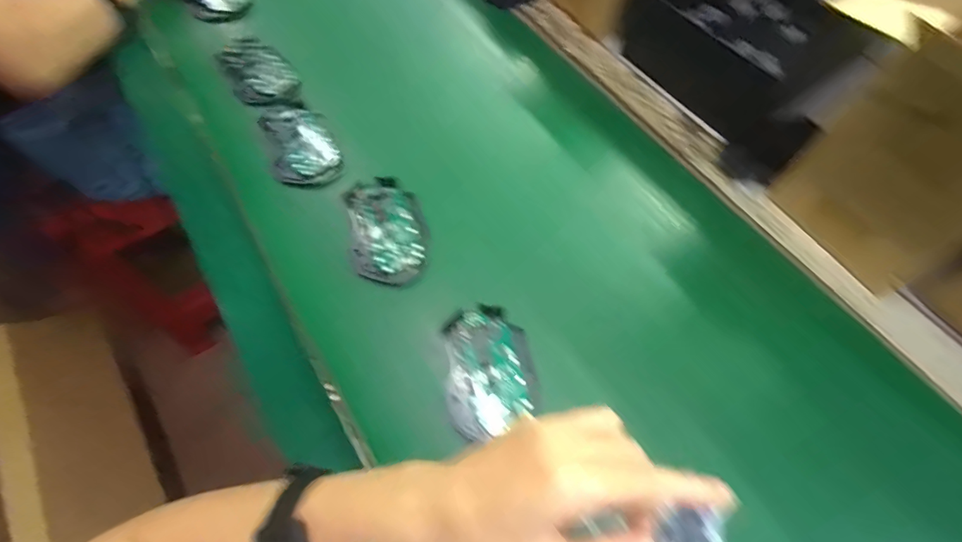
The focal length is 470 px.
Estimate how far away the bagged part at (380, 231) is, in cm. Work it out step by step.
Edge pixels: (385, 176), (385, 285)
Real size: about 10.4 cm
Apparent size = 285 - 176 = 109 px
Depth = focal length * real size / apparent size = 470 * 10.4 / 109 = 44.8 cm
